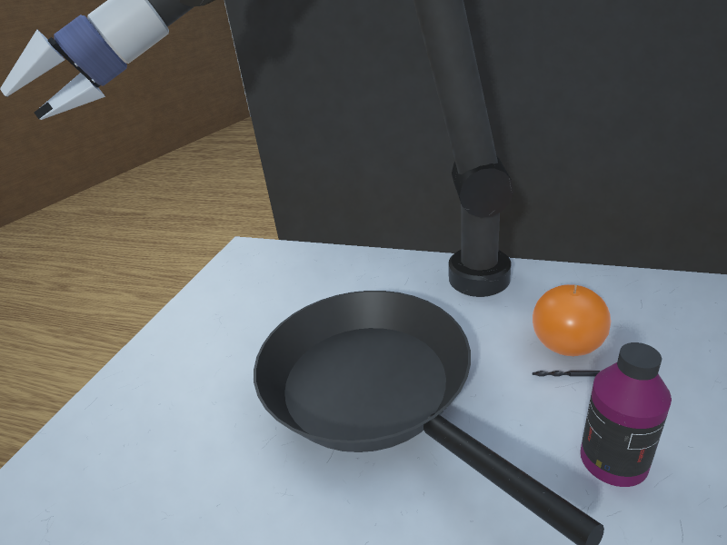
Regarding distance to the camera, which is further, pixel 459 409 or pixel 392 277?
pixel 392 277

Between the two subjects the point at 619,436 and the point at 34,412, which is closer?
the point at 619,436

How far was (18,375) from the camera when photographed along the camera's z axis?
1983mm

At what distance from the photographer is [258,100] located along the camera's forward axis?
0.95m

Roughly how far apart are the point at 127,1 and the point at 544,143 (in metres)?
0.62

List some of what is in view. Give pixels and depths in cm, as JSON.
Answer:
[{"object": "bottle", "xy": [625, 417], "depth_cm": 41.5}, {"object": "pan", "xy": [389, 389], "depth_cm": 58.1}]

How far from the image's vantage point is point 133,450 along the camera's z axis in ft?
1.81

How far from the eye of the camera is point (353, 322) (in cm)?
67.4

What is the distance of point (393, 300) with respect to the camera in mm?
664

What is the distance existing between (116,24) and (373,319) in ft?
1.51

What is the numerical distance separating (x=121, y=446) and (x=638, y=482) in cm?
51.5

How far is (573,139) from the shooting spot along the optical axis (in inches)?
32.00

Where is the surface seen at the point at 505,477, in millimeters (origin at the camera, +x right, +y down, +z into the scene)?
(114, 164, 414)

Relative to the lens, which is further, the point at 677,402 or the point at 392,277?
the point at 392,277

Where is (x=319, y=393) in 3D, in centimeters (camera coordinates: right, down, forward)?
(-5.0, 13.8, 58.6)

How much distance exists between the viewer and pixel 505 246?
0.95m

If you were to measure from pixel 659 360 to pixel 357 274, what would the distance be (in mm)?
458

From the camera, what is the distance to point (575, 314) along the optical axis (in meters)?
0.56
